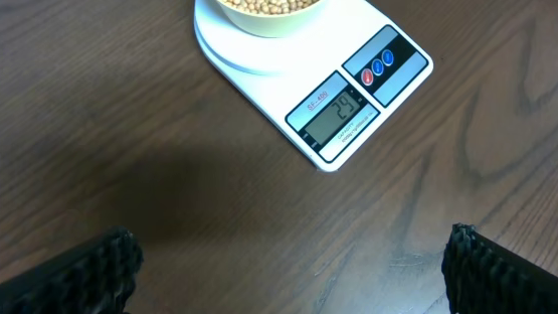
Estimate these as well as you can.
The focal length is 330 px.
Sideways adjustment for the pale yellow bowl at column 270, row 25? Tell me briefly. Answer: 1.9cm left.
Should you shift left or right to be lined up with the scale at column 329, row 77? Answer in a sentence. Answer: That's right.
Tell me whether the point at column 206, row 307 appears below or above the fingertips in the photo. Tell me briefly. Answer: In the photo, the point at column 206, row 307 is below the fingertips.
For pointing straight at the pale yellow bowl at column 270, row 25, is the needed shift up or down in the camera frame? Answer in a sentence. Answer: Go up to aim at the pale yellow bowl at column 270, row 25.
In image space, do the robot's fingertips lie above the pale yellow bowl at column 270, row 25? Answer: No.
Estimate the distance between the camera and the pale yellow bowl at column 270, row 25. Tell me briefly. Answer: Around 25.5cm.
